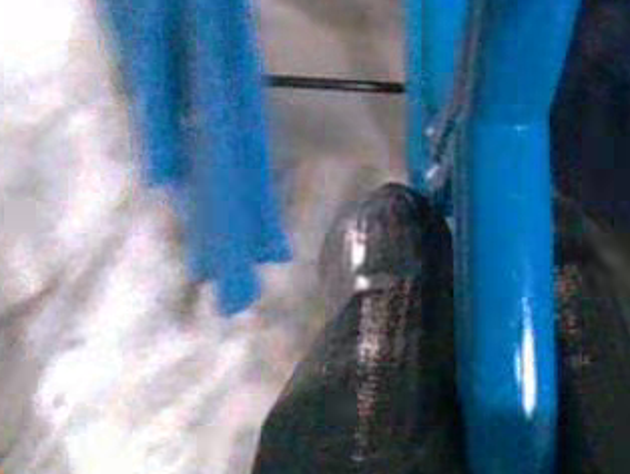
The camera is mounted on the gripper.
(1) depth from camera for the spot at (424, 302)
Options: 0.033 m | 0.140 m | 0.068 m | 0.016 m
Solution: 0.068 m
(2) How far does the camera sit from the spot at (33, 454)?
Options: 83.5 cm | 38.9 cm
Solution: 83.5 cm
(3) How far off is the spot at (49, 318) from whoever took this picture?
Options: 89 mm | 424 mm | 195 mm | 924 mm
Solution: 924 mm
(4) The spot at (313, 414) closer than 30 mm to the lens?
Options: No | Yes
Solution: No
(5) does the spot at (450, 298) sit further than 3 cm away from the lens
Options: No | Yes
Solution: Yes
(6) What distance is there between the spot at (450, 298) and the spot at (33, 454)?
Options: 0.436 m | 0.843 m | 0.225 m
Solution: 0.843 m
